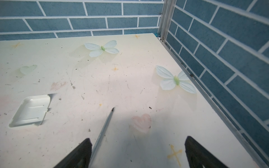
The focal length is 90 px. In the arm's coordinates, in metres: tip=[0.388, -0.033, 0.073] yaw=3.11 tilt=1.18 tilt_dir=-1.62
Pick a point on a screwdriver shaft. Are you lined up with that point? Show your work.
Screwdriver shaft: at (103, 127)
Spot straight below the gripper: (133, 153)
Gap right in the image ≈ -0.052 m
Gap up in the image ≈ 0.033 m
Image right, in the arm's axes = (cos(yaw), sin(yaw)) = (cos(3.11), sin(3.11)) = (-1.000, 0.032)
Image up, in the arm's axes = (-sin(yaw), cos(yaw)) = (-0.032, -1.000)
Move = gap right × image right + gap up × image up = -0.052 × (-1.000, 0.032) + 0.033 × (-0.032, -1.000) = (0.051, -0.035) m
Goal = tip + move = (0.388, -0.033) + (0.051, -0.035) = (0.439, -0.068) m
Distance to move = √(0.051² + (-0.035)²) = 0.062 m
Lined up (within 0.02 m)? 0.062 ≥ 0.02, so no
